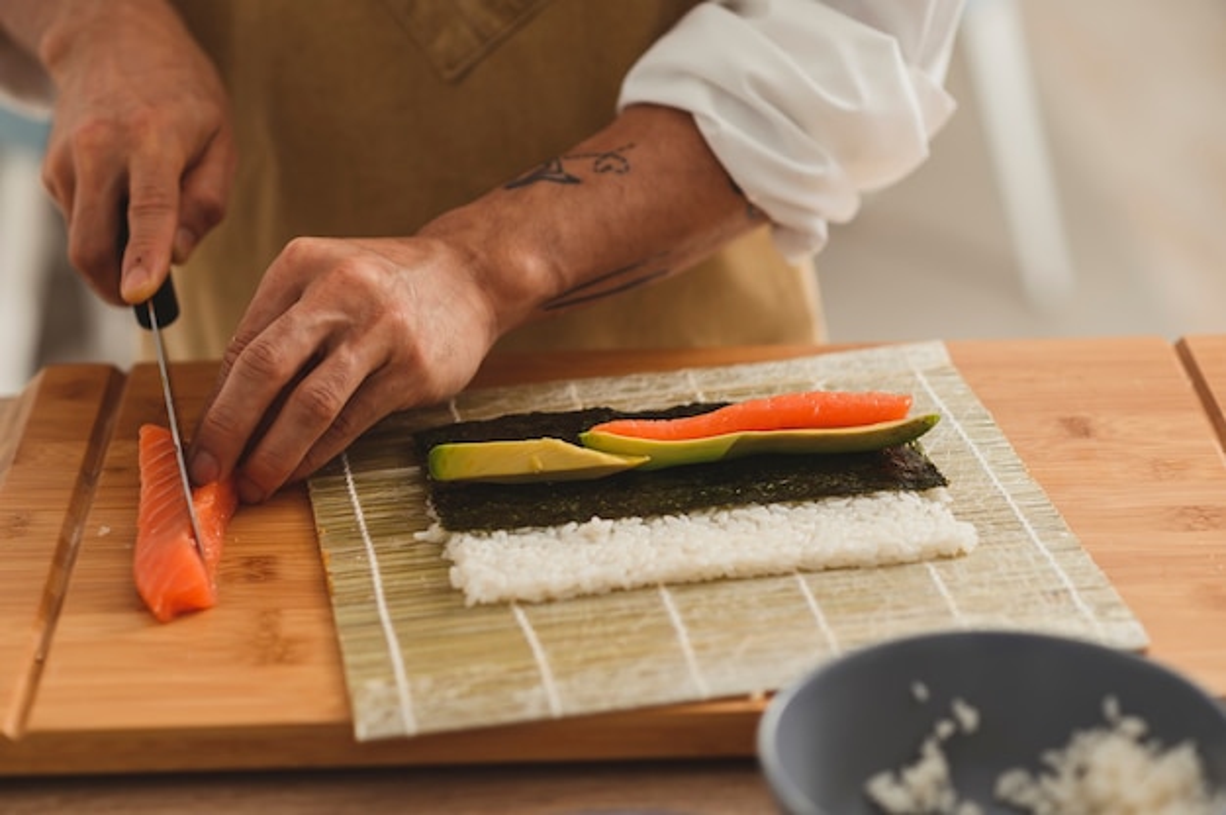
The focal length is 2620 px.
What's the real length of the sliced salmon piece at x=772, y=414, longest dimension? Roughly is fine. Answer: 12 cm
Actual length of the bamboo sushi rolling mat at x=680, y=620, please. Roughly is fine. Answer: 24 cm
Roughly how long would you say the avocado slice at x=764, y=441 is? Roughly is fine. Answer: 13 cm
